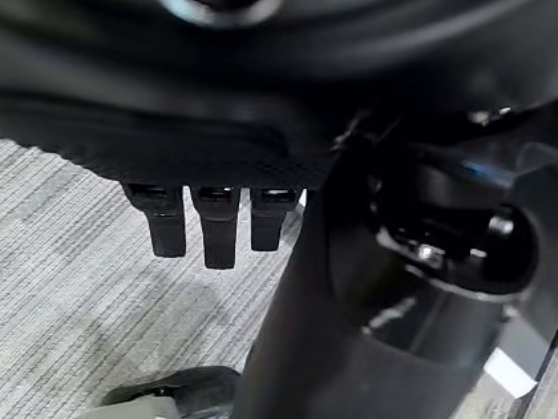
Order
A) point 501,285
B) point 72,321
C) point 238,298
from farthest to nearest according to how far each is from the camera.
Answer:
point 238,298 > point 72,321 > point 501,285

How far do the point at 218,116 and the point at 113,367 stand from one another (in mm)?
562

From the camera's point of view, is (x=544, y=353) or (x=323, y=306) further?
(x=544, y=353)

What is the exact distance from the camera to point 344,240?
77 millimetres

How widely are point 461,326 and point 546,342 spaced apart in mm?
646

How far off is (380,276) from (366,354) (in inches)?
0.63

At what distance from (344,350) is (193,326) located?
21.19 inches

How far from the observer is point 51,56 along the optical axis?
0.05 metres

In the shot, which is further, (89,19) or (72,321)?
(72,321)

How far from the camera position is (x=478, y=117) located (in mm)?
65

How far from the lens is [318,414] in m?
0.08

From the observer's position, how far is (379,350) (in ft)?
0.24

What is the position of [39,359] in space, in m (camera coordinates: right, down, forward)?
(-0.317, 0.197, 0.499)

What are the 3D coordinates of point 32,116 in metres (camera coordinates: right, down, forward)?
(-0.037, -0.014, 0.062)

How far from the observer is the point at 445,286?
0.07 meters

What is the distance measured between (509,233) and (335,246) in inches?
1.27

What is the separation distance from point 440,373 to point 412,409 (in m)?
0.01

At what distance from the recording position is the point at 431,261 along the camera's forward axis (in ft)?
0.24

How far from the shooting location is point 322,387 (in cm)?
8.1

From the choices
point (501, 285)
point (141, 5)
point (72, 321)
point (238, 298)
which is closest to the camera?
point (141, 5)

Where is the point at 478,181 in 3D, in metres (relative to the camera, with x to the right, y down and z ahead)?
(0.035, -0.005, 0.073)

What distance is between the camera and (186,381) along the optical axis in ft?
1.70
